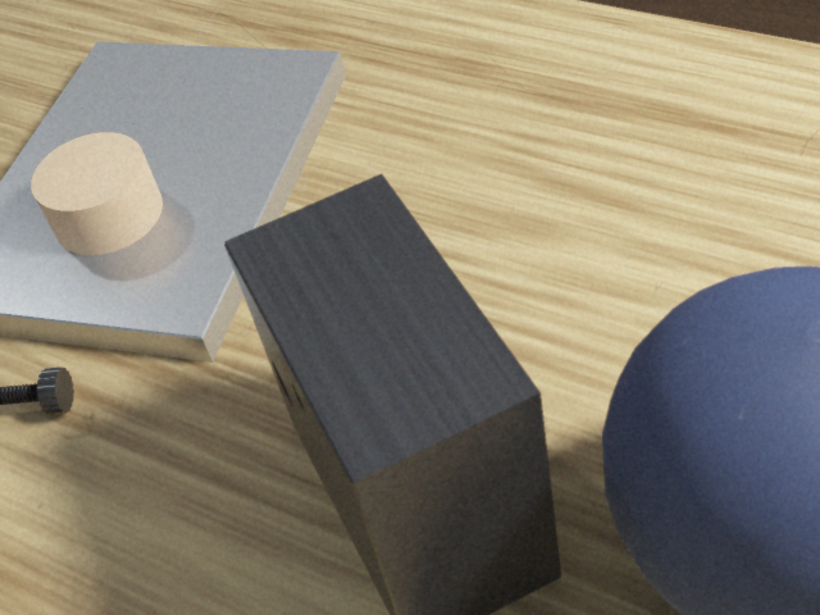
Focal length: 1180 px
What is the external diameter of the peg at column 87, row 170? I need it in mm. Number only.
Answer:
32
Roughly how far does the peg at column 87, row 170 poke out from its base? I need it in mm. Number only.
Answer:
17
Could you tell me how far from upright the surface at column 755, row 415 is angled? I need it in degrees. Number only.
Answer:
66
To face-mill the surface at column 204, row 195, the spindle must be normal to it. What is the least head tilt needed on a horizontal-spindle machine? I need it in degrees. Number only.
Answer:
90
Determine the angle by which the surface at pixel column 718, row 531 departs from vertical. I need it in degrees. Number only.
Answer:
27
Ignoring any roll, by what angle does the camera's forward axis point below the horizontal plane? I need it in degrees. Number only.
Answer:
48
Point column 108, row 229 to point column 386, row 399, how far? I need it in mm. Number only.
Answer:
145
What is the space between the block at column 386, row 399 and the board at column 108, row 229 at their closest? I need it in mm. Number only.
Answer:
34
